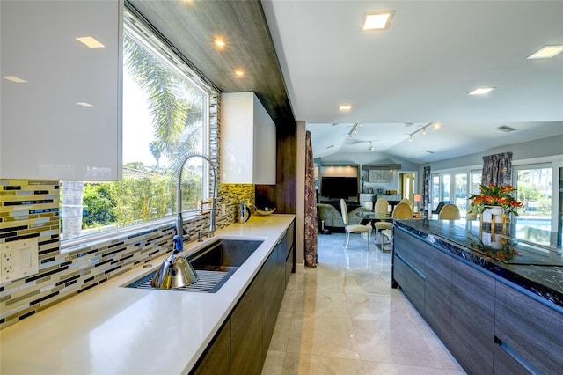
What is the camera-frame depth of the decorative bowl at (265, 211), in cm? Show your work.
Opposite edges: (255, 212), (275, 210)
Physical size parallel to the image plane ≈ 28.4 cm
Size in the image = sqrt((275 - 255)^2 + (212 - 210)^2) = 20 px
Focal length ≈ 260 px
Distance = focal length * physical size / size in the image = 260 * 28.4 / 20 = 369.2 cm
